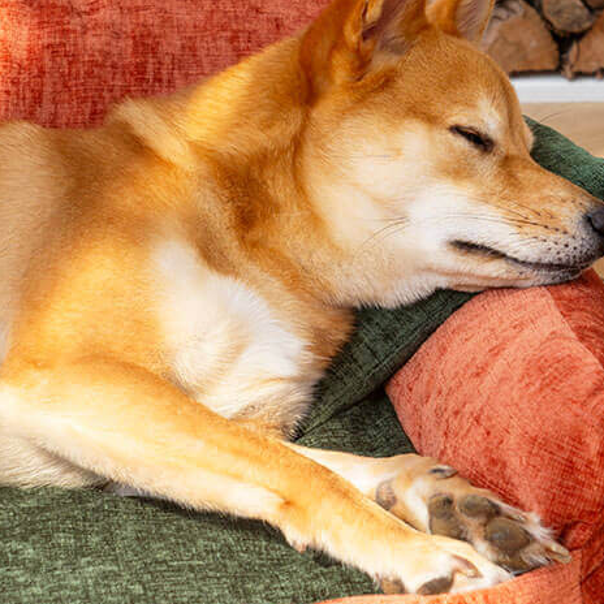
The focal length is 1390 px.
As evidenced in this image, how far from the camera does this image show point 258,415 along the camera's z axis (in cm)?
192

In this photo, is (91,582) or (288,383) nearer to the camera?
(91,582)

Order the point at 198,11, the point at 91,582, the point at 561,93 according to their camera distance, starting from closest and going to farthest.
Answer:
the point at 91,582, the point at 198,11, the point at 561,93

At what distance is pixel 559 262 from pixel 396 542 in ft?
1.66

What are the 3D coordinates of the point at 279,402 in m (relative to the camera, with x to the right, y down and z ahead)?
(-0.03, 0.14, 1.93)

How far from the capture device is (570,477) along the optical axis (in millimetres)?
1658

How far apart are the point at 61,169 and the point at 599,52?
294 cm

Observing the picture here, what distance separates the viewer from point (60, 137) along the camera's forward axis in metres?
1.99

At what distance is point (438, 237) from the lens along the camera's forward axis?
192 centimetres

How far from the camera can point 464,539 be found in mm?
1670

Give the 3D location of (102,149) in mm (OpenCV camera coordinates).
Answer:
(-286, -219, 1964)

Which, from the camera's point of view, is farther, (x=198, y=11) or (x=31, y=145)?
(x=198, y=11)

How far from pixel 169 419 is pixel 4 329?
0.28 m

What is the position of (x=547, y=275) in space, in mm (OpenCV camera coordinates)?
(332, -38, 1926)

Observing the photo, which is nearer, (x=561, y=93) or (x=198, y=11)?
(x=198, y=11)

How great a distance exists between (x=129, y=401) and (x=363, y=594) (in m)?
0.35

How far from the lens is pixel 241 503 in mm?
1665

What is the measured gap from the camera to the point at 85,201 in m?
1.86

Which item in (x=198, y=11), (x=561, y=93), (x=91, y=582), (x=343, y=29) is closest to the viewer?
(x=91, y=582)

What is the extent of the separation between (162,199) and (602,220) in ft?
1.95

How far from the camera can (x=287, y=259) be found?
6.39 feet

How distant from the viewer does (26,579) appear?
5.22 ft

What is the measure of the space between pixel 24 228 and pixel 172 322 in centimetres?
24
